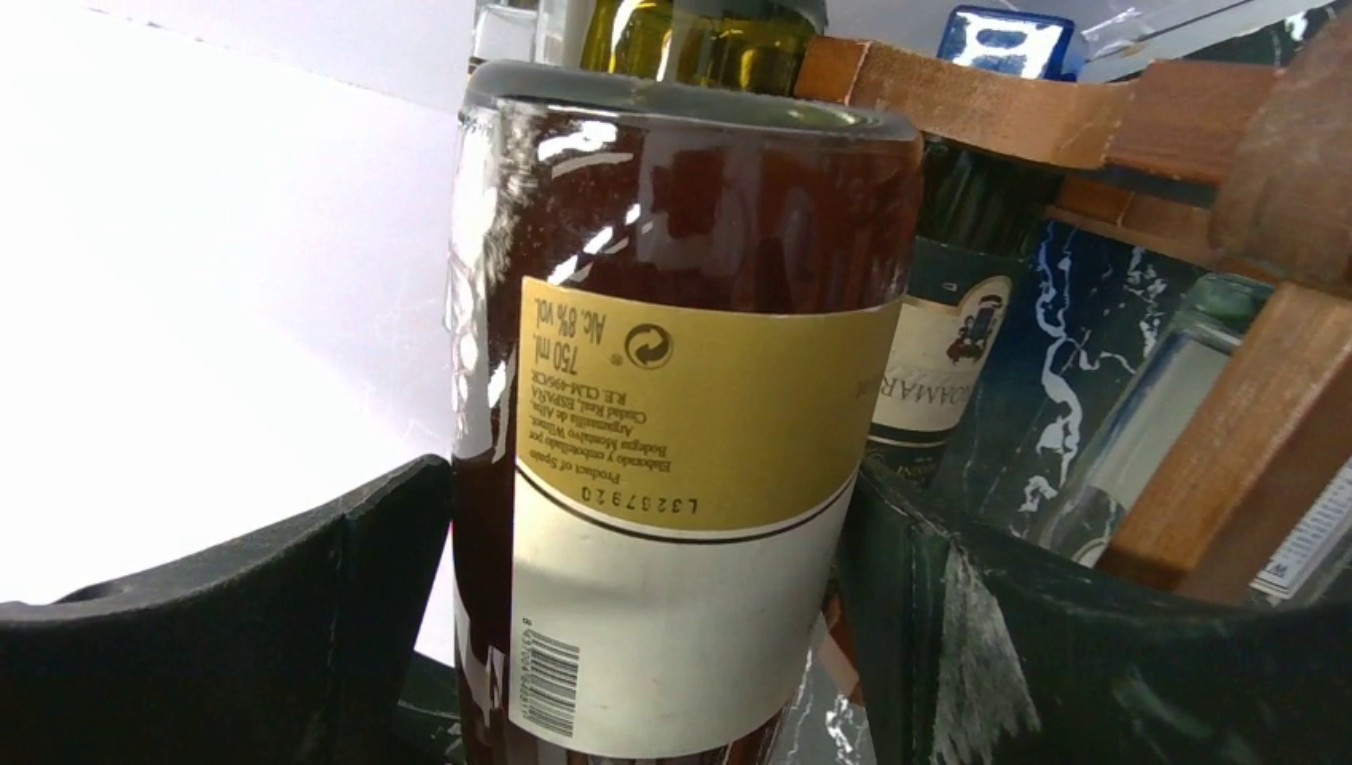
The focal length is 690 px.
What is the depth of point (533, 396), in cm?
9.6
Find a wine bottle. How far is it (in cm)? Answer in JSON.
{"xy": [683, 235], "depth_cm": 8.5}
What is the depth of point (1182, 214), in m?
0.209
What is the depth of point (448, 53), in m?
0.594
